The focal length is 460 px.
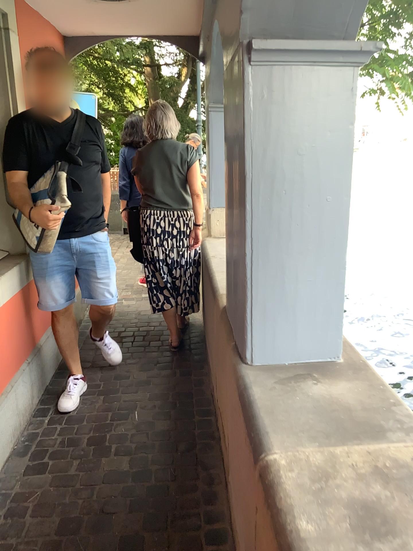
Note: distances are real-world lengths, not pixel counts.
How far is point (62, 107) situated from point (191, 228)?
1.12m

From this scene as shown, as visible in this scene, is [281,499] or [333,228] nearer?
[281,499]

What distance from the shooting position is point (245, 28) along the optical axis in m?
1.27

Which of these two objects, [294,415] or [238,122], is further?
[238,122]

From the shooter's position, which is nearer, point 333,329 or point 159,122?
point 333,329

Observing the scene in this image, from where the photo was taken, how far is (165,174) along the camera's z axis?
2.96 metres

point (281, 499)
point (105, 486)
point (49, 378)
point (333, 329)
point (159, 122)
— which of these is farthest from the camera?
point (159, 122)

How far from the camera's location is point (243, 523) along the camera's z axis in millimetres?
1272

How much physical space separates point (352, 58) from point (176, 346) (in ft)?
7.90

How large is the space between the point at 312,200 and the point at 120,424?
1.61 meters

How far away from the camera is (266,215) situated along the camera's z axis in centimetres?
134

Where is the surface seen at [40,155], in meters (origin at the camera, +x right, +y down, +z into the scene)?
(-0.81, -0.56, 2.24)

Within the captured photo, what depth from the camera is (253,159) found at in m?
1.32

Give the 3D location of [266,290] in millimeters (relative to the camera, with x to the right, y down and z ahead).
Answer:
(187, 64, 1397)

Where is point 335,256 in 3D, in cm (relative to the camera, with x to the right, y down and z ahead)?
(39, -4, 139)

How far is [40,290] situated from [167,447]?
3.45ft

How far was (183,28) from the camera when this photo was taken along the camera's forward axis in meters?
3.28

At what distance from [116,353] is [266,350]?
1751 millimetres

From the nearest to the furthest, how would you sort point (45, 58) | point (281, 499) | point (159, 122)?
point (281, 499) → point (45, 58) → point (159, 122)

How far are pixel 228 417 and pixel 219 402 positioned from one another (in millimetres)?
137

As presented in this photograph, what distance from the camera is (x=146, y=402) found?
255 cm

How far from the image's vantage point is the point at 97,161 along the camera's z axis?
241cm

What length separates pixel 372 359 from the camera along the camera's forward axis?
152 centimetres
